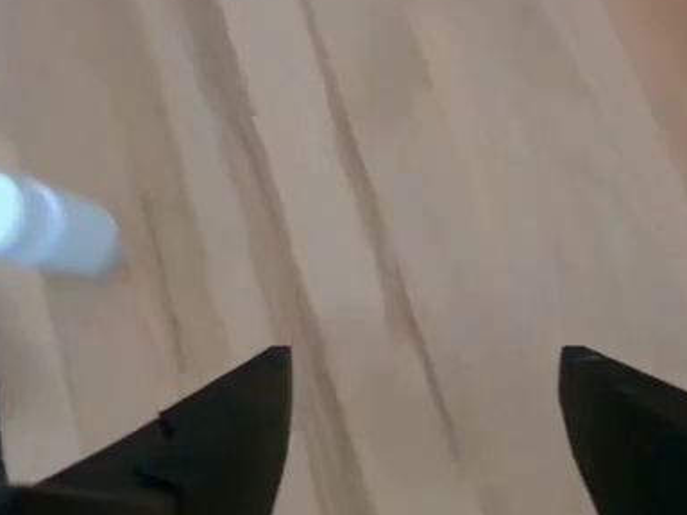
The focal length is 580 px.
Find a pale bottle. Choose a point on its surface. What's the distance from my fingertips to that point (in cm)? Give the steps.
Where the fingertips would meet: at (422, 363), depth ≈ 10.9 cm
Pale bottle: at (27, 220), depth ≈ 25.0 cm
Ahead = object depth − fingertip depth = 25.0 − 10.9 = 14.1 cm
Right of the fingertips ≈ -16.0 cm
Down from the fingertips ≈ -3.8 cm
Total distance = √(ahead² + right² + down²) = √(14.1² + (-16.0)² + (-3.8)²) = 21.7 cm
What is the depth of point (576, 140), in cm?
27.6
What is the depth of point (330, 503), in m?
0.27
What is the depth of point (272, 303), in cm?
28.7
